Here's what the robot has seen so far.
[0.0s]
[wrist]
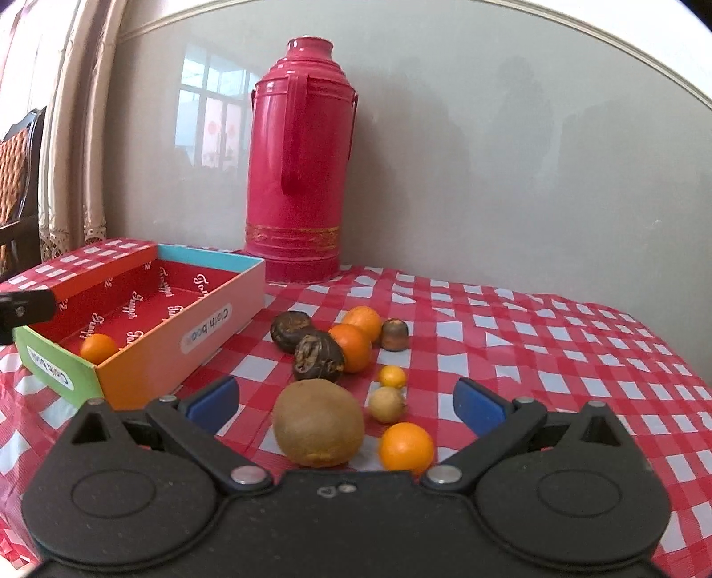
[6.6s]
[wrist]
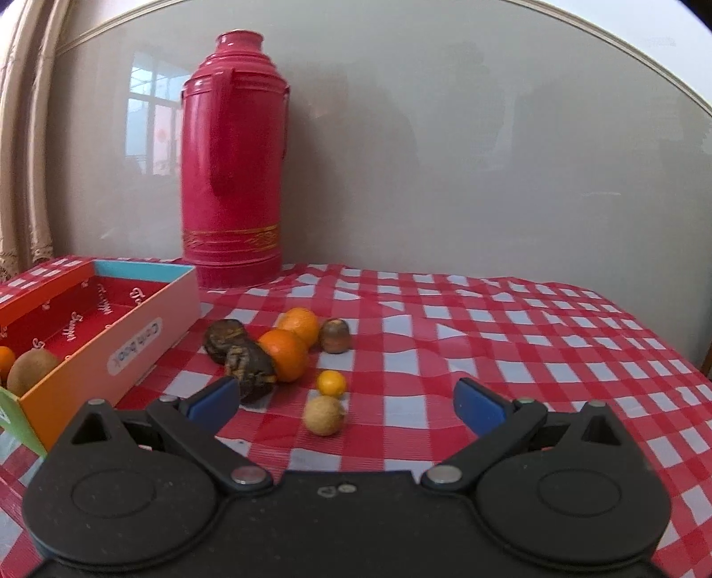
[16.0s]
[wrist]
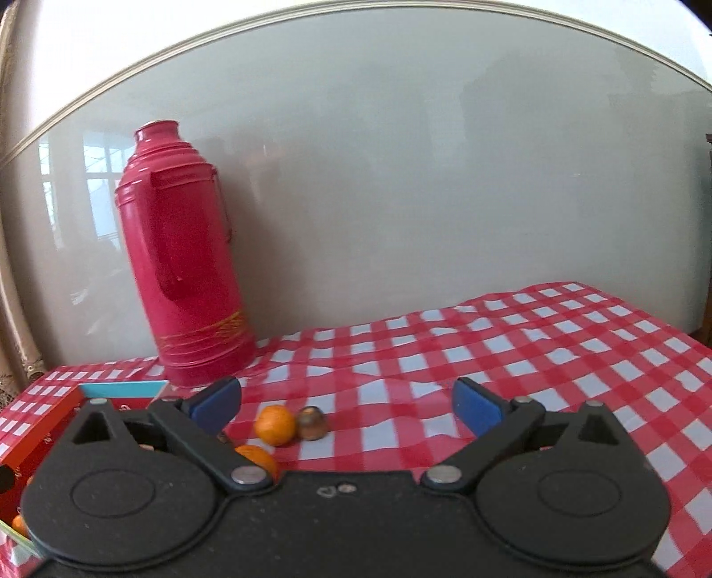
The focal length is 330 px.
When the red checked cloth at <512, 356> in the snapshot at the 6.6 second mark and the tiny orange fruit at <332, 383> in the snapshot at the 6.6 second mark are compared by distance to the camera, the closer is the tiny orange fruit.
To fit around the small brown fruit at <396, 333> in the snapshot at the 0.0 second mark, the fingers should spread 0.027 meters.
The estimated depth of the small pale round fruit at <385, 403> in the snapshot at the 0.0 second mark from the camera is 0.207 meters.
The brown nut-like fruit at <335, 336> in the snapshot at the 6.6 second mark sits 0.283 meters from the camera.
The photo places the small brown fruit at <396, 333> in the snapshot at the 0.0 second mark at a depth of 0.303 meters.
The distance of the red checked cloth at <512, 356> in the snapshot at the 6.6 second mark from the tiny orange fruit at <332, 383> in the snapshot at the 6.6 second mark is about 0.183 meters.
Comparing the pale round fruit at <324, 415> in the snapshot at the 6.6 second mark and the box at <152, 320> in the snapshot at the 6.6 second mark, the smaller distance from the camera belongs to the pale round fruit.
